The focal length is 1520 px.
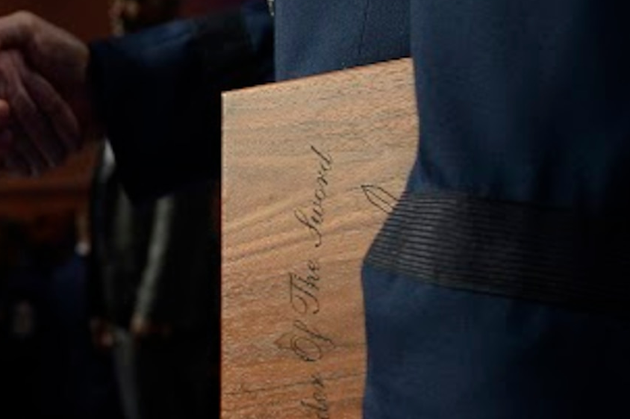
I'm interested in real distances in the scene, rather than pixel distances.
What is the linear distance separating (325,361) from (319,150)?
0.41 ft

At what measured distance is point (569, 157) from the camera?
0.77m

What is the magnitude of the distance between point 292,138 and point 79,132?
0.83 metres

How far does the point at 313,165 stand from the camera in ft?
3.00

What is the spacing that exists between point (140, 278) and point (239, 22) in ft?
10.4

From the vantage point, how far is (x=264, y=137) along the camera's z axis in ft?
3.09

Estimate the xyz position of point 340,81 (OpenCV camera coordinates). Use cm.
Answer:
(2, -8, 91)

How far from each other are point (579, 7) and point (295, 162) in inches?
8.9

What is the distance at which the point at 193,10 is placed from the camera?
1579 cm

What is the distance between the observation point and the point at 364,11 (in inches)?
38.8

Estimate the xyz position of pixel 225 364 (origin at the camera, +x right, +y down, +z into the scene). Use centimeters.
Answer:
(-5, 9, 94)

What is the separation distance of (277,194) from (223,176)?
0.05m

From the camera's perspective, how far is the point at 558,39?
0.76 m

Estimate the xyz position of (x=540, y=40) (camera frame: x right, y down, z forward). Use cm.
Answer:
(11, -8, 77)

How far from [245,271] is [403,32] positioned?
180 mm

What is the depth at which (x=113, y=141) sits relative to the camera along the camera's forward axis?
154 cm

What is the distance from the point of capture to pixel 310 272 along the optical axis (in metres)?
0.91

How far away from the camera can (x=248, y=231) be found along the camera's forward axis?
3.07 ft
